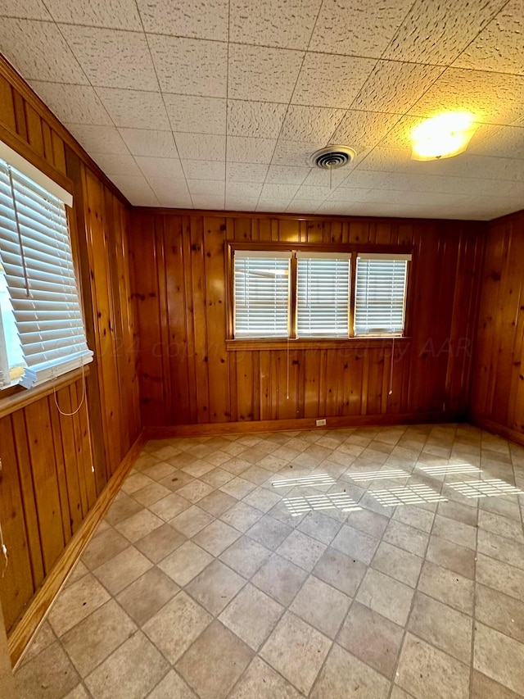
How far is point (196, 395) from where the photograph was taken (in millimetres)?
3107

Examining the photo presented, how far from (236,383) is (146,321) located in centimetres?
117

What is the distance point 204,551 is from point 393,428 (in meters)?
2.55

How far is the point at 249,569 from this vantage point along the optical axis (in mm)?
1509

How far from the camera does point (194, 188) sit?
2.38 metres

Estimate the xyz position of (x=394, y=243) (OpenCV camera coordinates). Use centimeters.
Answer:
(149, -119, 317)

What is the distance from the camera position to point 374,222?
10.2ft

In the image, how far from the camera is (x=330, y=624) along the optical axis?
1.24 metres

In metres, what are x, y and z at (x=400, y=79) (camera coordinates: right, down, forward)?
(0.61, -1.18, 1.23)

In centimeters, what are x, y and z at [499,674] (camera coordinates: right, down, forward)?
(89, 122, 106)

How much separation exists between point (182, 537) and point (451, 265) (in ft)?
12.4

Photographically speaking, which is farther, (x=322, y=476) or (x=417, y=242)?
(x=417, y=242)

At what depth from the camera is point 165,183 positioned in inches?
89.4

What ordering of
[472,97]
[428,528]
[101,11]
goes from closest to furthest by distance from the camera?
[101,11]
[472,97]
[428,528]

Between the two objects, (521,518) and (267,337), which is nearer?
(521,518)

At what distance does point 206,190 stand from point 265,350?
1637 millimetres

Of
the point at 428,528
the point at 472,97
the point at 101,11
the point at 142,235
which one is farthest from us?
the point at 142,235

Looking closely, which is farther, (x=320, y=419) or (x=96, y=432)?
(x=320, y=419)

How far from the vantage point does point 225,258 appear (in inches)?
116

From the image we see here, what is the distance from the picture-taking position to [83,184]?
186 centimetres

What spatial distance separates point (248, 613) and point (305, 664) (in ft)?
0.98

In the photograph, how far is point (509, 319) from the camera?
3055 millimetres

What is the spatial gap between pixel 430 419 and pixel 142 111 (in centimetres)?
398
